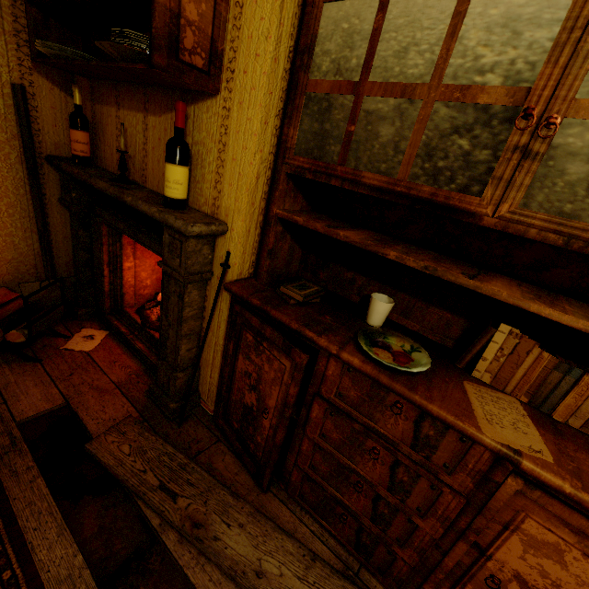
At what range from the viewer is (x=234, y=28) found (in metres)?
1.21

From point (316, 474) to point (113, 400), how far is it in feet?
4.32

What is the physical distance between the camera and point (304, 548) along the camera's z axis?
4.32ft

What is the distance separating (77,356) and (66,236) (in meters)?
1.05

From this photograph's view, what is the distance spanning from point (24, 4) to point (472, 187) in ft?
9.04

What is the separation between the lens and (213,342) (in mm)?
1732

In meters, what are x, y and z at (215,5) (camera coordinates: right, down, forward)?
(-0.31, -1.14, 1.16)

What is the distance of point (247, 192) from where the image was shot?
1.35 m

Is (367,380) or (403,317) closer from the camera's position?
(367,380)

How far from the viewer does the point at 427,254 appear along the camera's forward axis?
122 centimetres

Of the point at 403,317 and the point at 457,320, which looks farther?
the point at 403,317

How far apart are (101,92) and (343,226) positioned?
186 centimetres

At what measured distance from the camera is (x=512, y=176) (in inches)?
34.5

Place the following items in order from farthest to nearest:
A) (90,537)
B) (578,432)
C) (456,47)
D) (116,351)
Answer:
(116,351)
(90,537)
(578,432)
(456,47)

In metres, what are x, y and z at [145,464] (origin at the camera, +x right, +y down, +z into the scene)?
(-0.75, 0.86, 1.49)

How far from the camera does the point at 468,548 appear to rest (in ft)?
3.38

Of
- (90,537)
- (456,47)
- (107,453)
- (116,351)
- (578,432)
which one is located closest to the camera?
(456,47)

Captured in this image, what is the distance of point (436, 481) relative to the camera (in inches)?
40.6

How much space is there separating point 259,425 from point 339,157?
1.29 meters

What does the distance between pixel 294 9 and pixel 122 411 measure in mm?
2187

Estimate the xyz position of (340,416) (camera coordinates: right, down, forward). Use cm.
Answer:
(19, 51, 122)

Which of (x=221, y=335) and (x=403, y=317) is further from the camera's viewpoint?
(x=221, y=335)

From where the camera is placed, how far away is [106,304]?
8.02 feet
